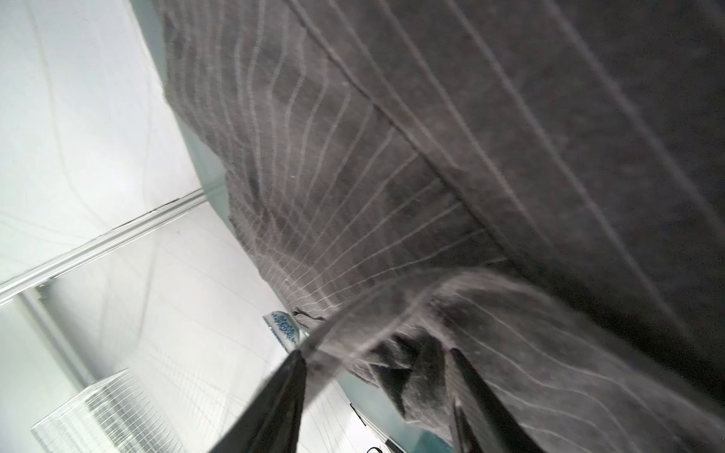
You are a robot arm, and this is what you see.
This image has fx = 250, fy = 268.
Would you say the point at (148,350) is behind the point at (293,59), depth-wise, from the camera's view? yes
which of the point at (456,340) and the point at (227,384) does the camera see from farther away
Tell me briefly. I think the point at (227,384).
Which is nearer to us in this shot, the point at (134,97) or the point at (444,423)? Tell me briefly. Closer: the point at (444,423)
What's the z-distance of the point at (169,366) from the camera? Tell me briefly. That's 630 mm.
